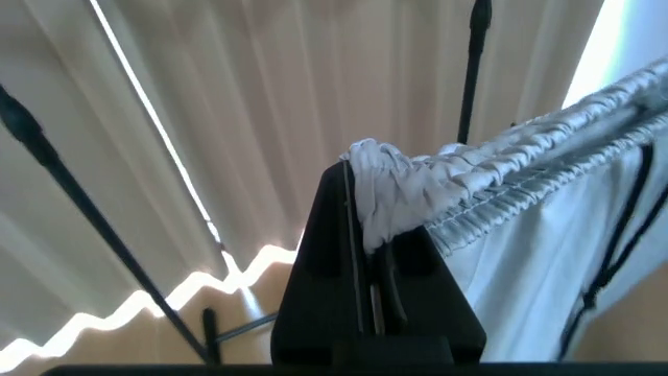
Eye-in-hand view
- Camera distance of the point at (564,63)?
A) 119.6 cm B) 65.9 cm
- A) 119.6 cm
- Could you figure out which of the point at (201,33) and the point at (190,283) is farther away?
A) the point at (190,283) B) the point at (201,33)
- A) the point at (190,283)
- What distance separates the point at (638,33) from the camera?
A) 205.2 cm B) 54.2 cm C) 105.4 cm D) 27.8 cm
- C) 105.4 cm
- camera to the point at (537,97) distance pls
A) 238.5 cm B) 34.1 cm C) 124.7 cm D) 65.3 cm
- C) 124.7 cm
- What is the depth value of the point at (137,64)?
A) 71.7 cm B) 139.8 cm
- A) 71.7 cm
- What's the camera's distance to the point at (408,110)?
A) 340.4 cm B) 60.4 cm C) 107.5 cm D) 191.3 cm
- C) 107.5 cm
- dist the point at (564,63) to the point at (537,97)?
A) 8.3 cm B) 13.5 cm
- B) 13.5 cm
